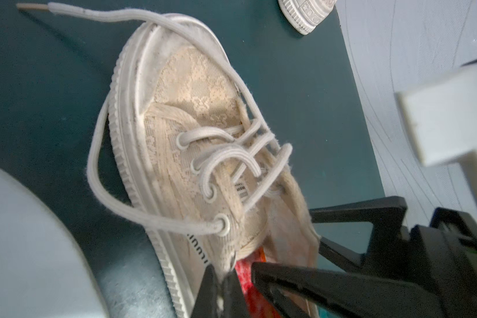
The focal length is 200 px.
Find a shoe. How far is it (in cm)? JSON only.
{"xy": [218, 208], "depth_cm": 9.5}
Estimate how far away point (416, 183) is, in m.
0.410
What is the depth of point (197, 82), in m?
0.129
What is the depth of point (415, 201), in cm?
42.1
